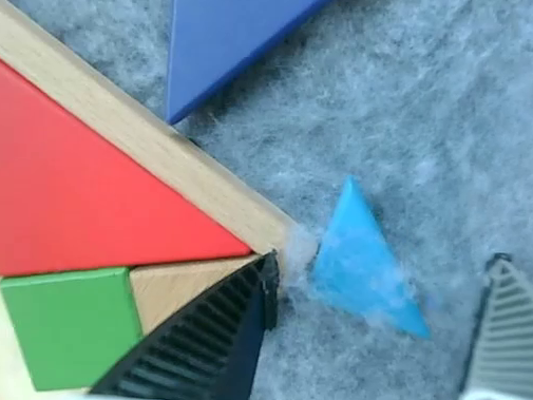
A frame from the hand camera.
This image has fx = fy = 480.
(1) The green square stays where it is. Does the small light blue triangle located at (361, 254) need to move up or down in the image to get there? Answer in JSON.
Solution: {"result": "down"}
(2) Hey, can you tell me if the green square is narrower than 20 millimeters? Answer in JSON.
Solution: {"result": false}
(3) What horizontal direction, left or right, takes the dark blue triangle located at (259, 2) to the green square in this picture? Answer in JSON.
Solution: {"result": "left"}
